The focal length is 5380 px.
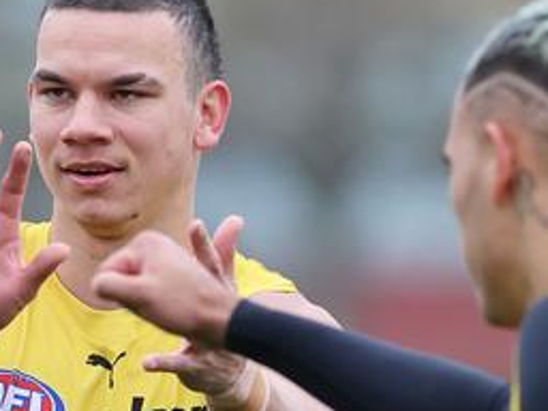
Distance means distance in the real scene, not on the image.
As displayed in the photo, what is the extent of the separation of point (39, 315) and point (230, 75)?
48.1m

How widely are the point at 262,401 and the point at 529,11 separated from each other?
1663mm

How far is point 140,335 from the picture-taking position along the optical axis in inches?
502

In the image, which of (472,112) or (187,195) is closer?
(472,112)

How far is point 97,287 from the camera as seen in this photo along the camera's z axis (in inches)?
426

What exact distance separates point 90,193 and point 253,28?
49.4 meters

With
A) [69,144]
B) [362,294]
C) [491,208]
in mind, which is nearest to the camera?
[491,208]

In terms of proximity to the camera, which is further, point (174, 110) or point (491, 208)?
point (174, 110)

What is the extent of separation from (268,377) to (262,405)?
15.8 inches

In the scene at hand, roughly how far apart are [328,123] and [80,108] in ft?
152

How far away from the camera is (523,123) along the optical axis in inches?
412

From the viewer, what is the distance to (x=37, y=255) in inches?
455

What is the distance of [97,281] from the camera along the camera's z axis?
10.8 meters

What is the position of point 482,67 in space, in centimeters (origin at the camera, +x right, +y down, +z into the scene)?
(42, -27, 1072)

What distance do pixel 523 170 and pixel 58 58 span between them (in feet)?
8.11

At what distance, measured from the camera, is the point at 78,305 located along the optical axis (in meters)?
12.8

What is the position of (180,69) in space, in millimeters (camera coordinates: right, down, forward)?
(-225, -328, 12995)

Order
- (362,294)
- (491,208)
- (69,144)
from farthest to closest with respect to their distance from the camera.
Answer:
(362,294) → (69,144) → (491,208)

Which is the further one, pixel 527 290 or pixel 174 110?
pixel 174 110

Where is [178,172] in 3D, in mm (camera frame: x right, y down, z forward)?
(-229, -80, 12922)

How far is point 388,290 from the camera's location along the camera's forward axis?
6819 centimetres

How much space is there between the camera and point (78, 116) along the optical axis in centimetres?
1256

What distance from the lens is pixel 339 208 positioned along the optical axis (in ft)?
190
